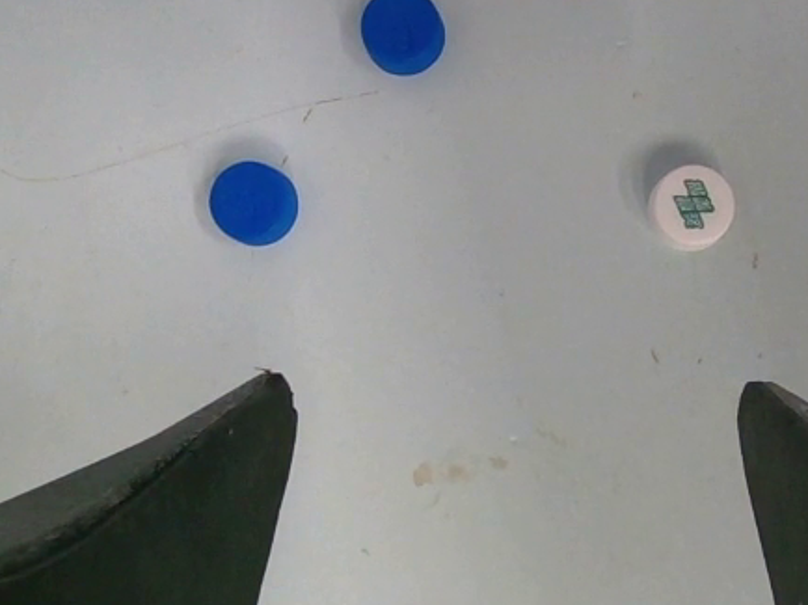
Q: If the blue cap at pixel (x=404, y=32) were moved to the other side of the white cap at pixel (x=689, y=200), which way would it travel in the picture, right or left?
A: right
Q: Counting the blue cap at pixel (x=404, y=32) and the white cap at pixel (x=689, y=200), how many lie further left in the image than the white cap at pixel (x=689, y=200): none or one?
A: one
